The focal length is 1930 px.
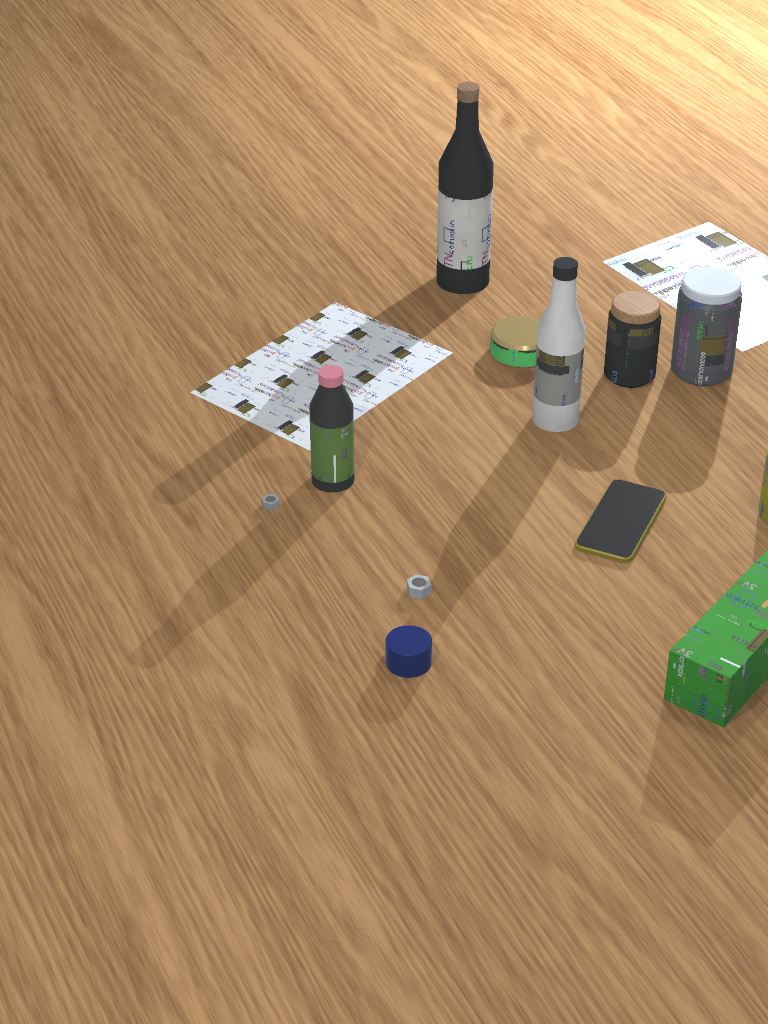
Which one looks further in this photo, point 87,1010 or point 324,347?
point 324,347

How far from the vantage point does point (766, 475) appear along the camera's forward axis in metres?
2.293

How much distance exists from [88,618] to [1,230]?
92.9 centimetres

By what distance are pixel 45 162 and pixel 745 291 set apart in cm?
112.8

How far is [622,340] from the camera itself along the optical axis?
251.7 centimetres

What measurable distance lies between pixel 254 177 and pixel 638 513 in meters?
1.019

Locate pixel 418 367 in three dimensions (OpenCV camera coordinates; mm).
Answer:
(46, -194, 2602)

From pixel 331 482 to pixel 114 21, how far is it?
4.918ft

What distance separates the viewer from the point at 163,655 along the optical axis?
213.8cm

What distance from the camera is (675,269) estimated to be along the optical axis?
9.219 feet

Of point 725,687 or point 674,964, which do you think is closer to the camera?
point 674,964

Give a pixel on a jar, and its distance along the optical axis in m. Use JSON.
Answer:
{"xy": [632, 339], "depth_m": 2.511}

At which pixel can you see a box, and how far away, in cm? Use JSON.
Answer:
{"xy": [724, 651], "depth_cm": 203.6}

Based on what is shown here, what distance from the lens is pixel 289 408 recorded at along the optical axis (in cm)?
252.4

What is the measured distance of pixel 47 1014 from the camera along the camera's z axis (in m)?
1.749

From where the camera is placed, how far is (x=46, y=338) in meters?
2.661

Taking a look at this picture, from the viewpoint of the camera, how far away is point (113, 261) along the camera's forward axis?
2.829 m

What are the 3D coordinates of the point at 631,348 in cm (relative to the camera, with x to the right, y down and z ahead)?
(32.3, -21.3, 252.0)
